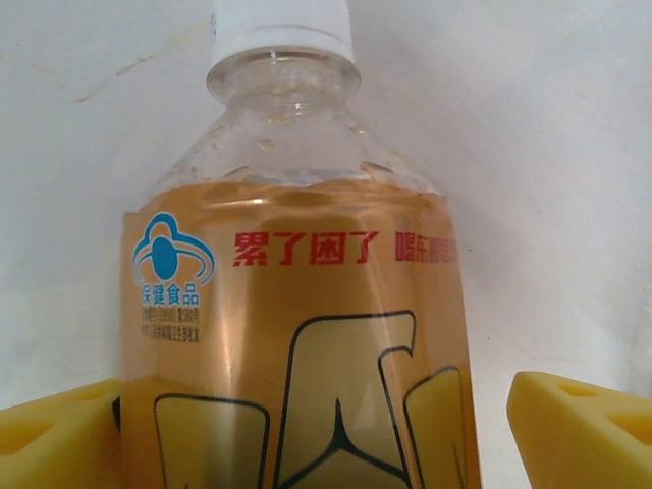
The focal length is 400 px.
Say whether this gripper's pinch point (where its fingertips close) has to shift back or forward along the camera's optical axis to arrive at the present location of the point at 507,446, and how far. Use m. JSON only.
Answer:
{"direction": "forward", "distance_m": 0.032}

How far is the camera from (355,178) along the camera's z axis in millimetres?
62

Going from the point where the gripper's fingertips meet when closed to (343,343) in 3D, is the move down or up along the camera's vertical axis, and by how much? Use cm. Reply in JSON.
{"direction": "up", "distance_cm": 2.1}

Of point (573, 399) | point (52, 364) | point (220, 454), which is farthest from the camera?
point (52, 364)

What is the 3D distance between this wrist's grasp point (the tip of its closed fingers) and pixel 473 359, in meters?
0.053

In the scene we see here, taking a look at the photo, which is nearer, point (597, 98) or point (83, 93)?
point (83, 93)

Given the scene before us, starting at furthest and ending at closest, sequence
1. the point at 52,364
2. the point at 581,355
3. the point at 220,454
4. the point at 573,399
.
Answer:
the point at 581,355 > the point at 52,364 > the point at 573,399 > the point at 220,454

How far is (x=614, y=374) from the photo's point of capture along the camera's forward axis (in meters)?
0.131

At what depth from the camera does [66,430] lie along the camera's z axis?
0.065m

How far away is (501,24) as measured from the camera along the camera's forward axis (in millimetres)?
128

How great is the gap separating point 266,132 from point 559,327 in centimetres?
11.3

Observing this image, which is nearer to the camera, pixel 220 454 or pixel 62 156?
pixel 220 454

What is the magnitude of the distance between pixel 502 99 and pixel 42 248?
142mm

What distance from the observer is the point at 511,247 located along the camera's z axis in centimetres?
12.7

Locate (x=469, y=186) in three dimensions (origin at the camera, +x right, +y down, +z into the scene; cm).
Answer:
(4.5, -1.8, 12.5)

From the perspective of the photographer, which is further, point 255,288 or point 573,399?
point 573,399

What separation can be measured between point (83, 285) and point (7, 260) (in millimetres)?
20

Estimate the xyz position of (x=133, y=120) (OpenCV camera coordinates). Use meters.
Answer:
(-0.053, -0.034, 0.110)

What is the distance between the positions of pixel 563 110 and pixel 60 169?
15.3 centimetres

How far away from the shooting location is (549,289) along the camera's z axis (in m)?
0.129

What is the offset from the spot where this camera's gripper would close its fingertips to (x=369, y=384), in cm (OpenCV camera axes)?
(0.4, -1.6, -3.9)

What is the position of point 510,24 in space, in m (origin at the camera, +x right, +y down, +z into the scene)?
(0.060, -0.071, 0.128)

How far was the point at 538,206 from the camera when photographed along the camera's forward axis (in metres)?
0.129

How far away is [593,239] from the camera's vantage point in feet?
0.431

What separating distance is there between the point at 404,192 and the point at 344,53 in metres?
0.033

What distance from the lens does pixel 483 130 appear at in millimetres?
126

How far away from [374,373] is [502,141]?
101 millimetres
